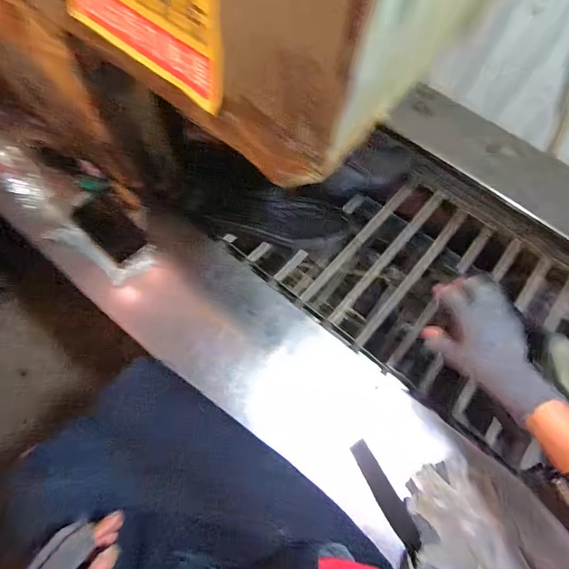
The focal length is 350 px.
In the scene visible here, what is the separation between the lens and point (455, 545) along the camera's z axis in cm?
47.1

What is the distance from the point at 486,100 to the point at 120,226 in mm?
889

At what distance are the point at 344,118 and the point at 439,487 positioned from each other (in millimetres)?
512

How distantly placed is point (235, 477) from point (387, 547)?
238 mm

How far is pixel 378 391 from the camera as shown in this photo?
1.901 ft

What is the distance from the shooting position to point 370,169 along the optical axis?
73.0cm

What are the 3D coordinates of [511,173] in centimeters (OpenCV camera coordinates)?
(52.6, -25.7, 81.0)

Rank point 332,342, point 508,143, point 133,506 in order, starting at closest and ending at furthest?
1. point 133,506
2. point 332,342
3. point 508,143

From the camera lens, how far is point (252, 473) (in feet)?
1.60

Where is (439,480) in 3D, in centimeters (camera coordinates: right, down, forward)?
(22.5, 28.4, 50.6)

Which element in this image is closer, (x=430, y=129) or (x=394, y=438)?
(x=394, y=438)

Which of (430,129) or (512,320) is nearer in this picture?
(512,320)

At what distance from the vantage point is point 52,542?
0.36 metres

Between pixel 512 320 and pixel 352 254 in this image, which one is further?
pixel 352 254

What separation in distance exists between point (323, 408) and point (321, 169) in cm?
42.8

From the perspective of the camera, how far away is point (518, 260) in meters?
0.78

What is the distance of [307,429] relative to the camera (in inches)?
22.83

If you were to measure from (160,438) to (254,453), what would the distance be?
13.2 cm

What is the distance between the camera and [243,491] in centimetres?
47.8

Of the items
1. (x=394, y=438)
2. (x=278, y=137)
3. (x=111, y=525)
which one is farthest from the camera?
(x=394, y=438)

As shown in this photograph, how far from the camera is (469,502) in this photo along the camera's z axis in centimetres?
49.1

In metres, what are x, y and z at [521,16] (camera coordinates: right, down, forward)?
(0.479, -0.540, 0.706)

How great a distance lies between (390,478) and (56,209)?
31.11 inches
